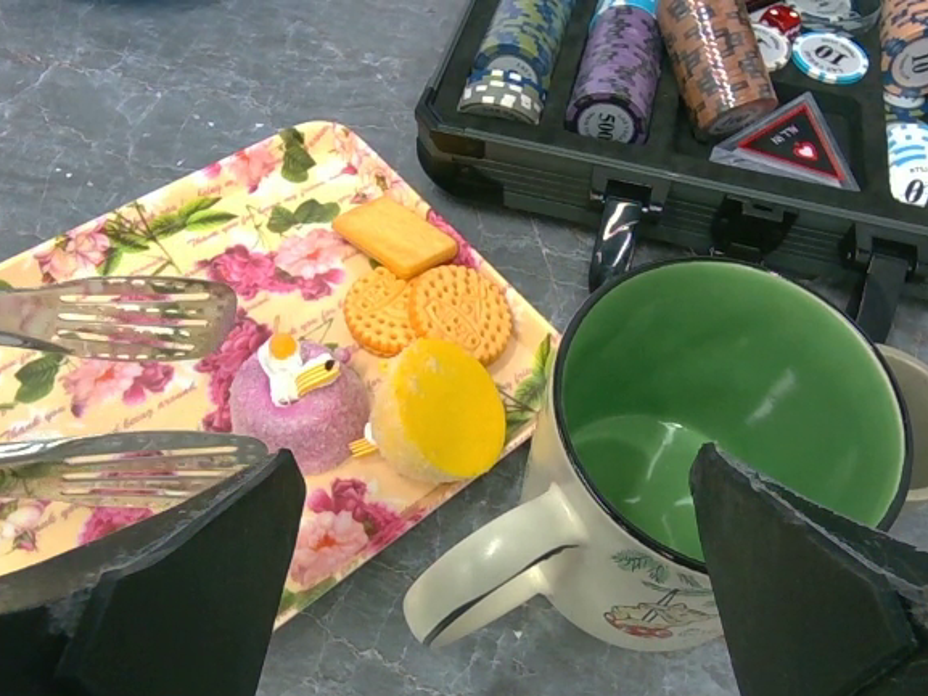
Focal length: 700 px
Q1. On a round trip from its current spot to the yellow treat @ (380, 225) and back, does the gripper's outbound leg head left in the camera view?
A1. yes

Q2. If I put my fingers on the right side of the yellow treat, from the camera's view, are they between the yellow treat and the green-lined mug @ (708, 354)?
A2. yes

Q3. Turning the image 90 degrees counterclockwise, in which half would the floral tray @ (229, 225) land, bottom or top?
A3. bottom

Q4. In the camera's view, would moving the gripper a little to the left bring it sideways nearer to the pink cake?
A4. yes

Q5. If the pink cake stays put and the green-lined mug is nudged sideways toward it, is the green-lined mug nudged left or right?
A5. left

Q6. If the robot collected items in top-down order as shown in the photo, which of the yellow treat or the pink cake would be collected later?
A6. the pink cake

